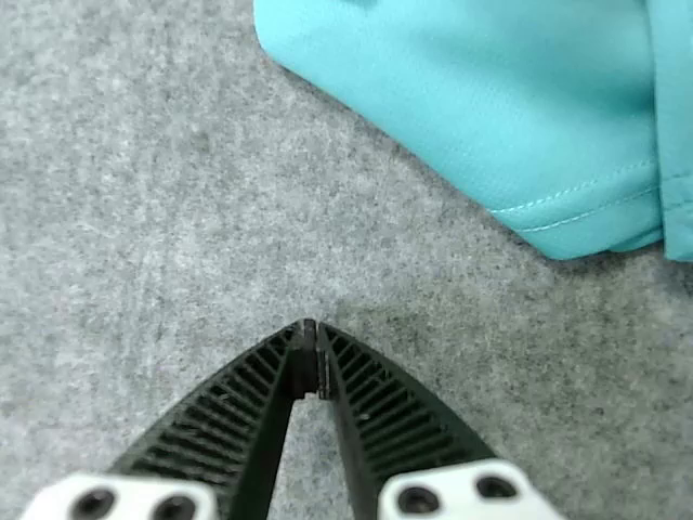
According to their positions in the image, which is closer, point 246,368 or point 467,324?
point 246,368

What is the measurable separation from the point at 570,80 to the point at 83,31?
161 millimetres

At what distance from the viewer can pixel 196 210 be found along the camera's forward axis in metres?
0.17

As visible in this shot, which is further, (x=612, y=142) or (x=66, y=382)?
(x=66, y=382)

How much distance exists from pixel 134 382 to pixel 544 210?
140mm

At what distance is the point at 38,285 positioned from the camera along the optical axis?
17.3 centimetres

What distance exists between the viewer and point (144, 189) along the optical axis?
0.17 metres

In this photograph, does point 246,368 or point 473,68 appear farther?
point 473,68

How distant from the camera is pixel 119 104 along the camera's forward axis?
17.2 centimetres

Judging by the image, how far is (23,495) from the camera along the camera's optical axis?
0.17 meters

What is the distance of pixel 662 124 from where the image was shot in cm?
13.1

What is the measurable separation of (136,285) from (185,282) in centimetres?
1.7

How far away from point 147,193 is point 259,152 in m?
0.04

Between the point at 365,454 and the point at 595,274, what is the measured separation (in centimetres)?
10.6

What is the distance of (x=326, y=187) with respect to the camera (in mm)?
163

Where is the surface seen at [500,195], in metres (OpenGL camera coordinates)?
(0.048, 0.017, -0.141)

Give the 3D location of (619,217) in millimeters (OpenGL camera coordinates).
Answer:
(80, 10, -138)

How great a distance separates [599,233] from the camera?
13.9cm

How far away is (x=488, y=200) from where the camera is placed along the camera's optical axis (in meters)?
0.14

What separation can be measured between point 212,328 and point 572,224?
0.12m

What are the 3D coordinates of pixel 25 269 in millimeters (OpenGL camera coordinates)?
(-108, -5, -174)
